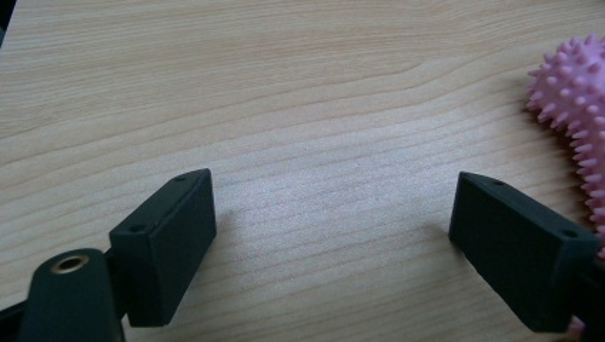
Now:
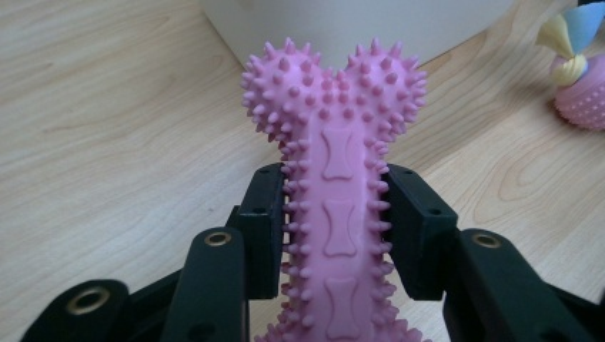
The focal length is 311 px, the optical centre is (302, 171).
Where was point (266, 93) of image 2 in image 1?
moved
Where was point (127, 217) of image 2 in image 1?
[395, 60]
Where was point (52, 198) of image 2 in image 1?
[303, 18]
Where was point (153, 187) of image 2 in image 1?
[430, 38]
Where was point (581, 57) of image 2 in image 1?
out of view
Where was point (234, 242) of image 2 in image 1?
on the gripper
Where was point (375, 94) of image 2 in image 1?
out of view
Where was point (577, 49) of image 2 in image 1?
out of view
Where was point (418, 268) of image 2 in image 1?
on the gripper
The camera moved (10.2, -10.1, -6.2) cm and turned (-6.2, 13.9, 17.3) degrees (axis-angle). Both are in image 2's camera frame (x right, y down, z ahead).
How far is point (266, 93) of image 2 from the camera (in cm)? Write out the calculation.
Same point in image 1: it moved, so can't triangulate
Estimated depth ~ 9.2 cm
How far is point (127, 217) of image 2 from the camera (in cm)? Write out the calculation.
Same point in image 1: (395, 60)
Lens distortion: small
Without the rotation = (395, 60) rotated by (6.2, -13.9, -17.3) degrees = (278, 12)
Parallax in y = 12 - 217 = -205 px
Pixels from centre = 12 - 171 = -159 px
Depth = (focal length * move down - pixels from centre * move ahead) / parallax = (311 * (-10.1) - (-159) * (-6.2)) / (-205) = (-3141.1 - 985.8) / (-205) = -4126.9 / (-205) = 20.1 cm
